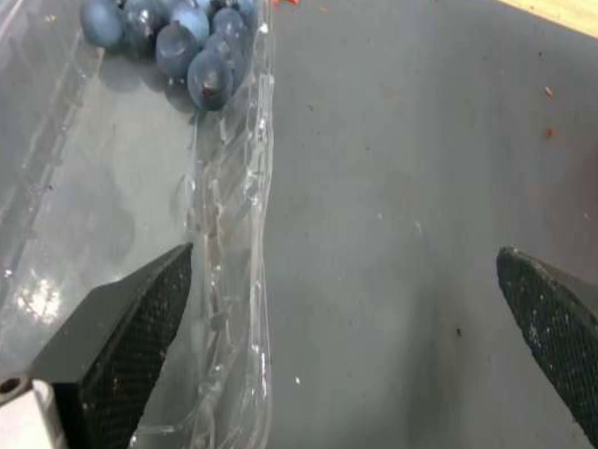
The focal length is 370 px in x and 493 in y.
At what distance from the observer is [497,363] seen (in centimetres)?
13.7

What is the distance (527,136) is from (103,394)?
0.232 m

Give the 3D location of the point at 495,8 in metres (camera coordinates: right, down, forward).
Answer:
(0.157, -0.129, 0.289)

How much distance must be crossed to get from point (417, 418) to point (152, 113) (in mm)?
148

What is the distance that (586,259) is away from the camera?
170 mm

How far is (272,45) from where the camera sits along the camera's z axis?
0.694 feet

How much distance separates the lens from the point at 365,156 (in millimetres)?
181

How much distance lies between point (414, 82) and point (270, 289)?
14.0 cm

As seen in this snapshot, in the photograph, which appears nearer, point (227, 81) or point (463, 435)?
point (463, 435)

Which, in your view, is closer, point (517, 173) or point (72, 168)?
point (72, 168)

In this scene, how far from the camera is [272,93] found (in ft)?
0.630

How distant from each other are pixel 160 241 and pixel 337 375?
3.01 inches

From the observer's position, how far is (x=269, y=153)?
17.2cm

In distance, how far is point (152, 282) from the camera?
0.305ft

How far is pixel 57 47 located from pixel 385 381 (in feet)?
0.635

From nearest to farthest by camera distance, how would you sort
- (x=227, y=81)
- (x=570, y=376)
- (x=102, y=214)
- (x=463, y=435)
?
(x=570, y=376) → (x=463, y=435) → (x=102, y=214) → (x=227, y=81)

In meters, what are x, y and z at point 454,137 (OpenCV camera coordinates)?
(0.086, -0.036, 0.200)

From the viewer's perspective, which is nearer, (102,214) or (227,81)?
(102,214)

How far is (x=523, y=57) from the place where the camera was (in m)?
0.258

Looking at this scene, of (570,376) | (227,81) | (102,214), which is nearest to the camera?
(570,376)

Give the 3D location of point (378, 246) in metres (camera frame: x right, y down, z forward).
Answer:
(0.034, 0.007, 0.156)

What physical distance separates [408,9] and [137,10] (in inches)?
7.16

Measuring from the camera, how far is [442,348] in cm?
13.7
